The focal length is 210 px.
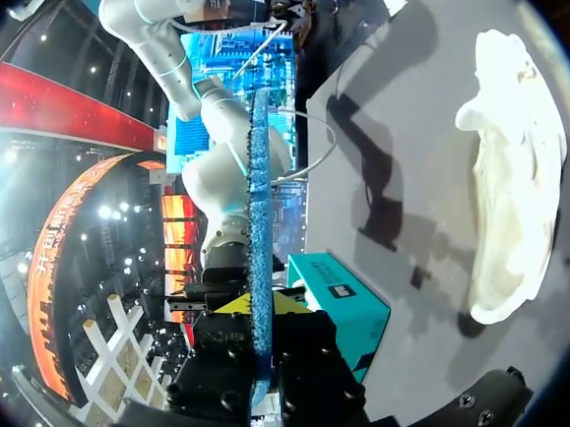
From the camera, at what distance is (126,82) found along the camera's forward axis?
3.60m

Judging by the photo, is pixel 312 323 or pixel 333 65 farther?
pixel 333 65

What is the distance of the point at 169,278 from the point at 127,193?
10.303 ft

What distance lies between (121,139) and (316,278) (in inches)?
210.97

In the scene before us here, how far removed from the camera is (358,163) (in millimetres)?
490

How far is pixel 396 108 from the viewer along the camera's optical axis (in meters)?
0.33

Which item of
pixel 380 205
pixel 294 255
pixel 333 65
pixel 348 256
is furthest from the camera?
pixel 333 65

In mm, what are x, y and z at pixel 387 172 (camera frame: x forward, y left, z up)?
(383, -209, 83)

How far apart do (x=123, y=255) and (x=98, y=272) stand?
108.9cm

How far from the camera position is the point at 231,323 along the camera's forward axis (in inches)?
3.22

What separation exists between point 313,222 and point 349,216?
0.32 meters

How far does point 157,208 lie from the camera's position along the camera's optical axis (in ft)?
19.35

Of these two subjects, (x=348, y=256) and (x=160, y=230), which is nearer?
(x=348, y=256)

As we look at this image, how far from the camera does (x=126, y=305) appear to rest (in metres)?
4.44

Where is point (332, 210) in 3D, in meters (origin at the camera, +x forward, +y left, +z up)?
(0.667, -0.153, 0.011)

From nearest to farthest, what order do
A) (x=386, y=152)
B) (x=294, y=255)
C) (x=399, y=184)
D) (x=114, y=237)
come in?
(x=399, y=184)
(x=386, y=152)
(x=294, y=255)
(x=114, y=237)

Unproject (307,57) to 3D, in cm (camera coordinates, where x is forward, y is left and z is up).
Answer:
(266.2, -40.8, 251.7)

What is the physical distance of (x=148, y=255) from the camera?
5768 mm

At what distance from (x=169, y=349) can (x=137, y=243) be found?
4.26m

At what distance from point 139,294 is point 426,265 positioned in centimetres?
731.7

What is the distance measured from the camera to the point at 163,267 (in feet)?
19.59

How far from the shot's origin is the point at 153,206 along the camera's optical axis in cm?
585.2
